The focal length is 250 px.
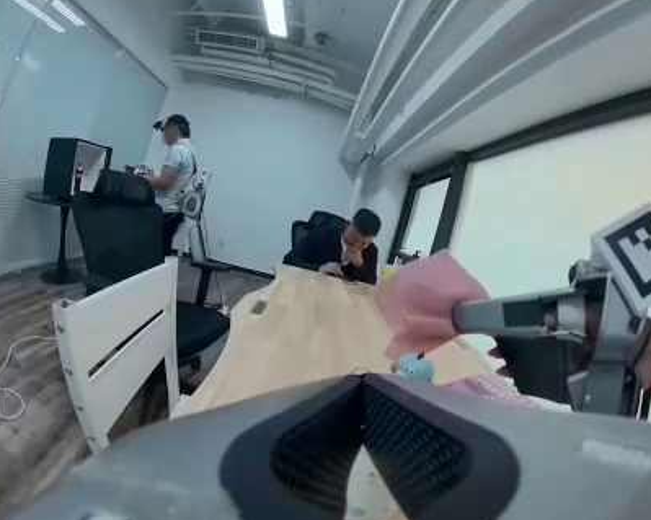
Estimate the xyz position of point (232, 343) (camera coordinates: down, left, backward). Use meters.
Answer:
(0.176, 0.198, -0.500)

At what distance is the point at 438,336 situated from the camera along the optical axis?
0.707 feet

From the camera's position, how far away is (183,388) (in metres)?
1.164

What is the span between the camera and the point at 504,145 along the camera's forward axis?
1.071 m

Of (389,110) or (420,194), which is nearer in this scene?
(389,110)

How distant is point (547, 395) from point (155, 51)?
433.7 cm

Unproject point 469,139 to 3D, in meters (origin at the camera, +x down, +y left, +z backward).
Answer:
(-0.753, -0.881, -1.265)

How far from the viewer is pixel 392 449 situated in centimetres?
8.0

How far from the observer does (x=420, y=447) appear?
66 millimetres

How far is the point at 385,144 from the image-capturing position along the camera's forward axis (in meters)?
2.353

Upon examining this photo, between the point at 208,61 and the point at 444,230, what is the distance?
145.86 inches

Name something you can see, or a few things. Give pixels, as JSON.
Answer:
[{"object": "window", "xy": [594, 191]}]

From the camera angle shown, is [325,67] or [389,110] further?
[325,67]

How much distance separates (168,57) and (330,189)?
3.120 metres

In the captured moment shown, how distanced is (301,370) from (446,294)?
0.350 metres

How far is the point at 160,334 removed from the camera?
0.538m

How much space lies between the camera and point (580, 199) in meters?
0.663

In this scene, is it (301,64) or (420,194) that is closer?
(420,194)
